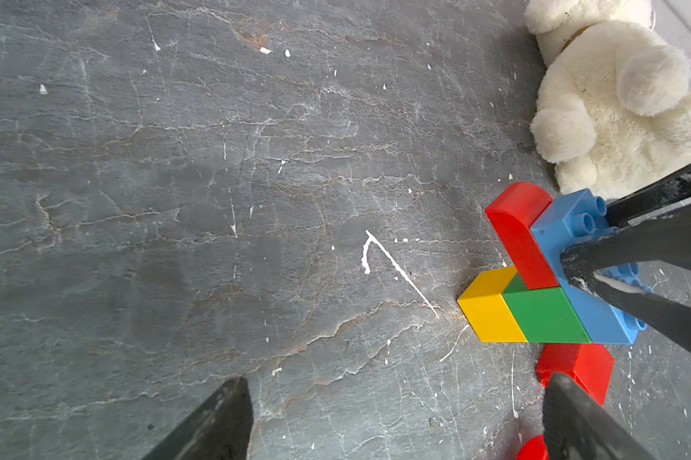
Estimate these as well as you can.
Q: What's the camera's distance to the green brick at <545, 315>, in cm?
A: The green brick at <545, 315> sits about 19.0 centimeters away.
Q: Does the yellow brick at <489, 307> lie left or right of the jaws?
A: The yellow brick at <489, 307>? right.
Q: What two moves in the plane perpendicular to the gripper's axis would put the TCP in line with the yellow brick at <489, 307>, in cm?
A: To center the yellow brick at <489, 307> on the tool axis, the gripper moves 5.7 centimeters right and 6.7 centimeters down.
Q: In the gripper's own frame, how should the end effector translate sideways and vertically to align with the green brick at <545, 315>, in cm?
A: To line the gripper up with the green brick at <545, 315> in its own frame, it should move 7.9 centimeters right and 5.0 centimeters down.
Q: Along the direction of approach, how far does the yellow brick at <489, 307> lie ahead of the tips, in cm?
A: 10.6 centimeters.
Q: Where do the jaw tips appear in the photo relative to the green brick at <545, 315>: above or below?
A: In the photo, the jaw tips are below the green brick at <545, 315>.
